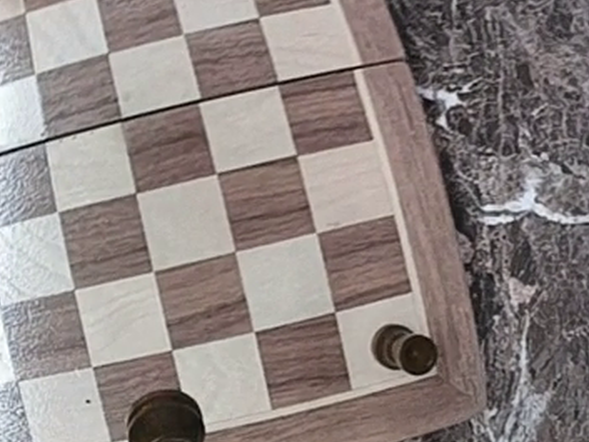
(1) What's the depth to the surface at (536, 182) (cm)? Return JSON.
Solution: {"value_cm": 25.2}
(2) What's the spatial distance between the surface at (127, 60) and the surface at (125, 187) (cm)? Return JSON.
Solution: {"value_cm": 5.1}
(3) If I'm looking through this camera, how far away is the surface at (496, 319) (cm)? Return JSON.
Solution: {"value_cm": 24.2}
